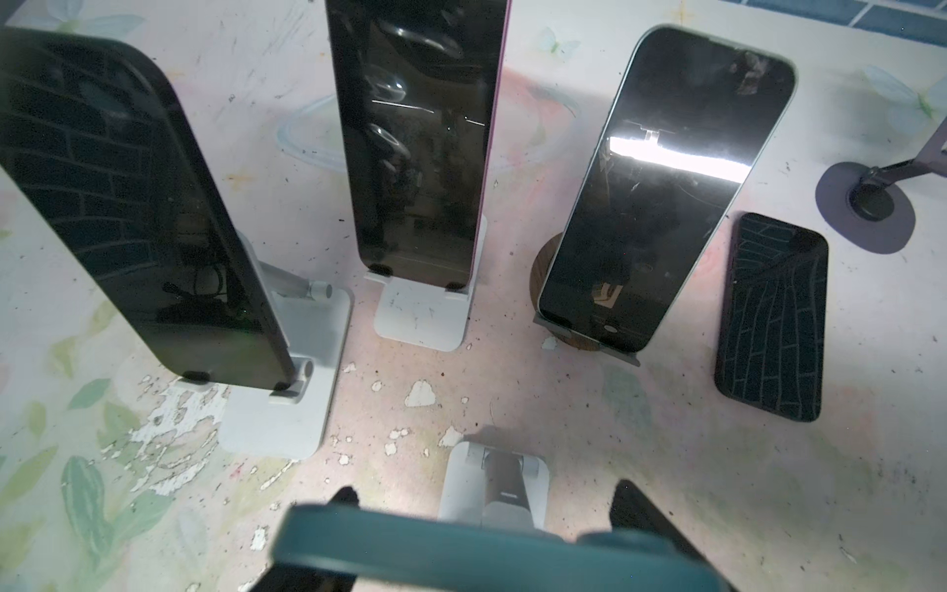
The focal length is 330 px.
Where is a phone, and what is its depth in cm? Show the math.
Position in the image: (705, 93)
Opposite edges: (591, 158), (723, 215)
Span in the image = sqrt((723 - 591)**2 + (215 - 158)**2) = 144 px
Real span ~ 7.2 cm
Distance = focal length * real span / span in the image = 330 * 7.2 / 144 = 16.5 cm
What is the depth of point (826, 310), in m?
0.266
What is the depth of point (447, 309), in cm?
25.1
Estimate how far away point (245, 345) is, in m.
0.166
